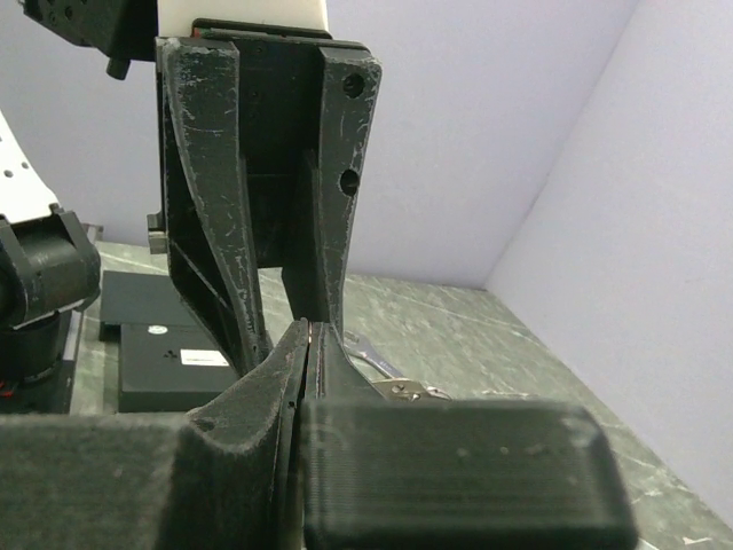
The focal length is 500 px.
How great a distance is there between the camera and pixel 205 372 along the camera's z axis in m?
0.47

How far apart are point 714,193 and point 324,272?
2.268ft

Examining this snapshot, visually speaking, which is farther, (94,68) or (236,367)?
(94,68)

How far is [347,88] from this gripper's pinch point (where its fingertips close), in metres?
0.08

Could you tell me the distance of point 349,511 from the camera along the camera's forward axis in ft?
0.10

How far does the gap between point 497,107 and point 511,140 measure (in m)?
0.07

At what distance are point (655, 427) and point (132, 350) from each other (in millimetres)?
670

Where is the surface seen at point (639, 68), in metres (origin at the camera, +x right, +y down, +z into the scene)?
(0.419, -0.319, 0.787)

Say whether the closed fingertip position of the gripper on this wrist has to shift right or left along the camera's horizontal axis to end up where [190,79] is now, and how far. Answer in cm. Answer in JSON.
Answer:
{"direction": "left", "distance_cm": 3.7}

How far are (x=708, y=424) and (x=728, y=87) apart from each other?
433 millimetres

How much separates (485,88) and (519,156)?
0.15 m

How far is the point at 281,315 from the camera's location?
25.55 inches

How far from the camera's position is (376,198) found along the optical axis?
0.80 m

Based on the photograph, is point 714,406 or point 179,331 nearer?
point 179,331

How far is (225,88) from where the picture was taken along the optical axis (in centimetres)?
14.9

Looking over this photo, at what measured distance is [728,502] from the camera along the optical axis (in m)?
0.61

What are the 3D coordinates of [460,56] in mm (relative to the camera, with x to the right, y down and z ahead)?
(136, -317, 728)

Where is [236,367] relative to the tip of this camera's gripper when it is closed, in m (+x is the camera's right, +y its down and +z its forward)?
(-0.032, 0.016, 0.030)

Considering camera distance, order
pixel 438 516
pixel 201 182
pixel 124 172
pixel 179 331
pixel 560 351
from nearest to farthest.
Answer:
1. pixel 438 516
2. pixel 201 182
3. pixel 179 331
4. pixel 124 172
5. pixel 560 351

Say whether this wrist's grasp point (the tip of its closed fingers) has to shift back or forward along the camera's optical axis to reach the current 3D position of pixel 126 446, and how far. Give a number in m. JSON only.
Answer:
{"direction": "back", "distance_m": 0.117}

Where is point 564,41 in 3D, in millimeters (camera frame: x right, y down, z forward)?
(304, -360, 782)

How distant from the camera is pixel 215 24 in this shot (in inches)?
6.34

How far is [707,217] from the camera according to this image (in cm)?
67.5

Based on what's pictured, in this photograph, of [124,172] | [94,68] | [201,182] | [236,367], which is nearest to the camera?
[201,182]

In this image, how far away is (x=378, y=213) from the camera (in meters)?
0.82

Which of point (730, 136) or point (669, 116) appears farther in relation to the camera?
point (669, 116)

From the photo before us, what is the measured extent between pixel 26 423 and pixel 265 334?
13.4cm
